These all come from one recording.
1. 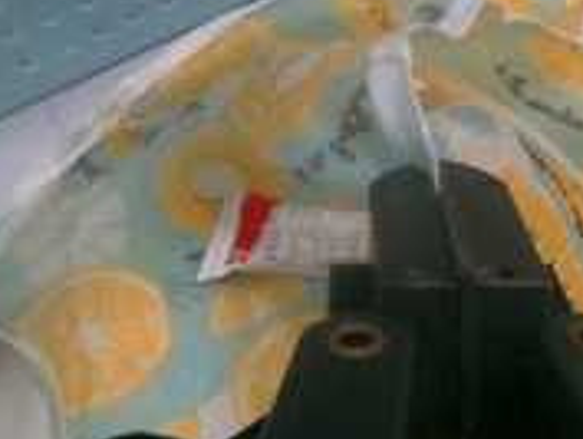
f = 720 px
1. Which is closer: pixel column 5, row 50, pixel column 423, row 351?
Pixel column 423, row 351
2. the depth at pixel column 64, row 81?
298 mm
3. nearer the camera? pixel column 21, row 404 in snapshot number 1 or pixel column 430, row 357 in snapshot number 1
Pixel column 430, row 357 in snapshot number 1
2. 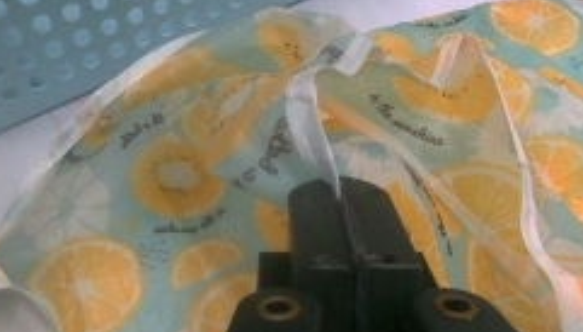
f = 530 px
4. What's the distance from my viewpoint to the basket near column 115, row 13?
269 mm
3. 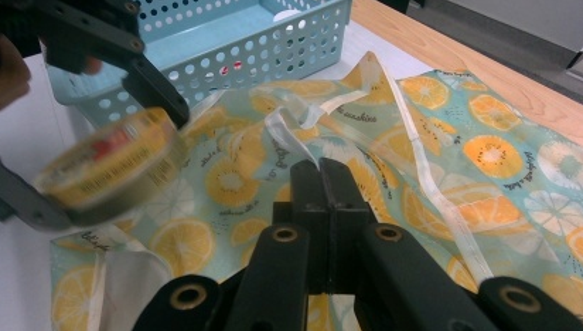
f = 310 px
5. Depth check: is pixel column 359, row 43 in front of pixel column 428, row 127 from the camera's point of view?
No
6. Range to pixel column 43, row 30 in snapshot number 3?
144 mm
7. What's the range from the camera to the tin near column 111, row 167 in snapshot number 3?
130 mm
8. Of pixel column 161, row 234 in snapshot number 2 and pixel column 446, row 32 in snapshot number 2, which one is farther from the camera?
Pixel column 446, row 32 in snapshot number 2
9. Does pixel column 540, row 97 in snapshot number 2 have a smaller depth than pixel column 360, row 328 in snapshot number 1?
No
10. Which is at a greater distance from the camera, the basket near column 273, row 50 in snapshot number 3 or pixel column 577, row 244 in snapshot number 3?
The basket near column 273, row 50 in snapshot number 3
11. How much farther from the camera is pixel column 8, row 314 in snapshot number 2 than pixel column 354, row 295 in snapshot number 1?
123 mm
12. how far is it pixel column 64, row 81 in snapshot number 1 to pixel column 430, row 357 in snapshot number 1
251 mm
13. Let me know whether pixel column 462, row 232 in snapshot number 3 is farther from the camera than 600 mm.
No
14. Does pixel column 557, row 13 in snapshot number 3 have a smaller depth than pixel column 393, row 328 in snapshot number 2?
No
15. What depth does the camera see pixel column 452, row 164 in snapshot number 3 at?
266 mm
